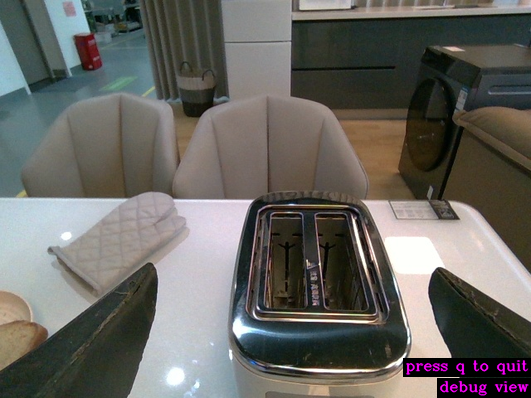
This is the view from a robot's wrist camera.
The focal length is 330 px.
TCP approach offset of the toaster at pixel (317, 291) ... 14.1 cm
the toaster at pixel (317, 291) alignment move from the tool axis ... 3.8 cm to the right and 14.8 cm down
